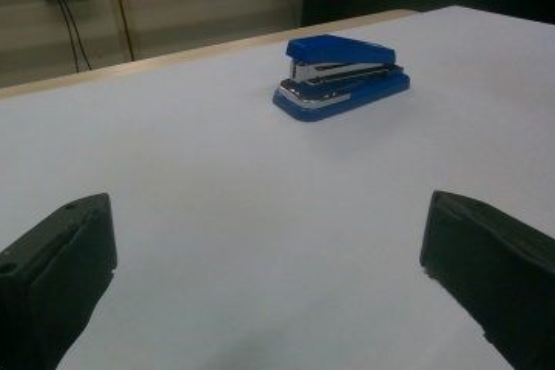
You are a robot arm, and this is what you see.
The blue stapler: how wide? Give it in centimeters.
6.6 centimetres
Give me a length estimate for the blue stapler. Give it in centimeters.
11.2 centimetres
